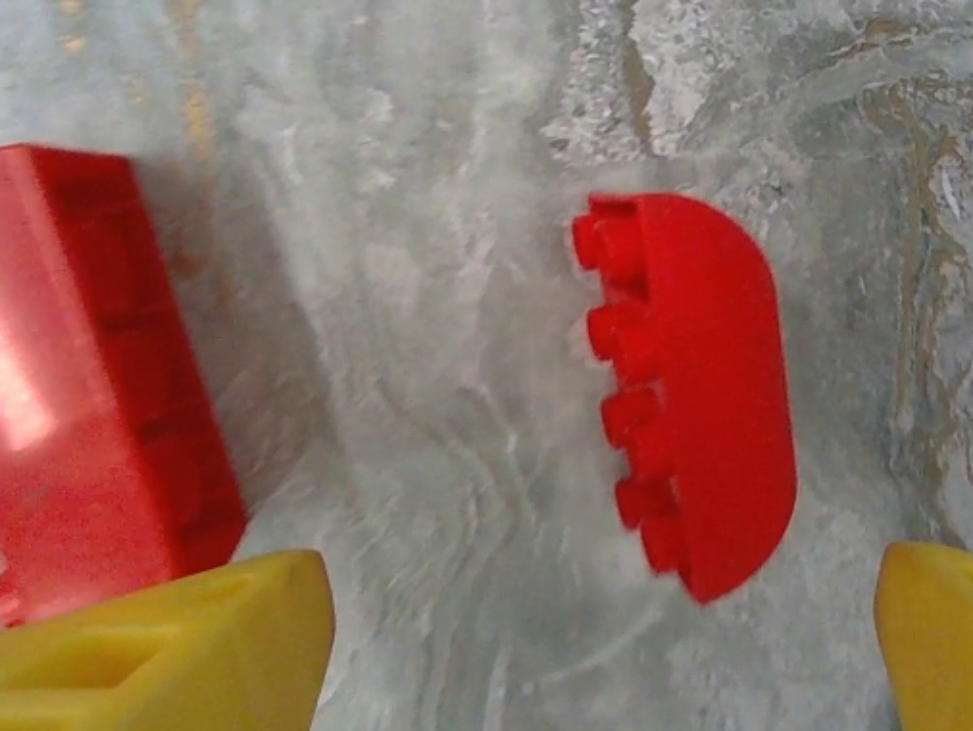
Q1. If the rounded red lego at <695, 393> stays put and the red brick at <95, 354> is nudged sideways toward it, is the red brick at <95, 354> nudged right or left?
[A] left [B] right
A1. B

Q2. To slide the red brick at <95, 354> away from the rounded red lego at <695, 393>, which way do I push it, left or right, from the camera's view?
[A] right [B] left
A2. B

